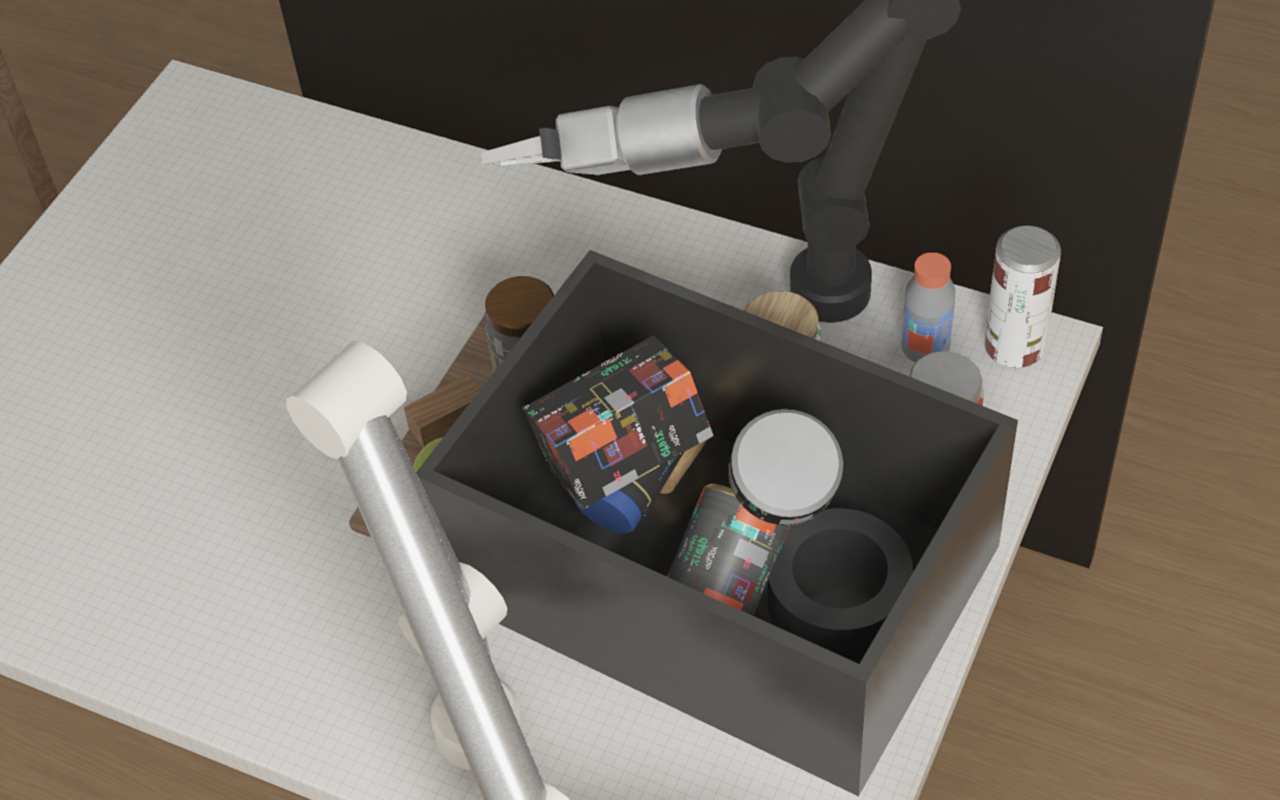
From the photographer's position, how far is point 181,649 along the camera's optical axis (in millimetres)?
1662

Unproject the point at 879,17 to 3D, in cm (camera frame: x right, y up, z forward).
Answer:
(18.4, 29.4, 156.6)

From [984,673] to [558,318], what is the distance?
37.13 inches

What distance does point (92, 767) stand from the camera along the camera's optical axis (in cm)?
235.8

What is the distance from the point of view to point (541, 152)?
1.642m

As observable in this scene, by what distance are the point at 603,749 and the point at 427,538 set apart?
33.6 cm

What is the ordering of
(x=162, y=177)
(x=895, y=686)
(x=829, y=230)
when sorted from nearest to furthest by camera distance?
(x=895, y=686), (x=829, y=230), (x=162, y=177)

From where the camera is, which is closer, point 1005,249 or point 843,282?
point 1005,249

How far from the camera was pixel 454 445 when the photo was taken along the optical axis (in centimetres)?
156.5

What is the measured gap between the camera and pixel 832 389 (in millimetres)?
1626

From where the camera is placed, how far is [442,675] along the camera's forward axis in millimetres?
1328

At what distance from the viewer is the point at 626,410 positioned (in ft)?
5.112

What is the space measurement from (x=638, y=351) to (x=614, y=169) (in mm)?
169

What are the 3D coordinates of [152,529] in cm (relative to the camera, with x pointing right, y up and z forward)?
(-41.5, -11.0, 173.8)

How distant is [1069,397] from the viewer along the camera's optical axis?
1774mm

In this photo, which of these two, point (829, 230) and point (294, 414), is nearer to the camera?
point (294, 414)

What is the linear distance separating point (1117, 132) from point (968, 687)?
0.737 m
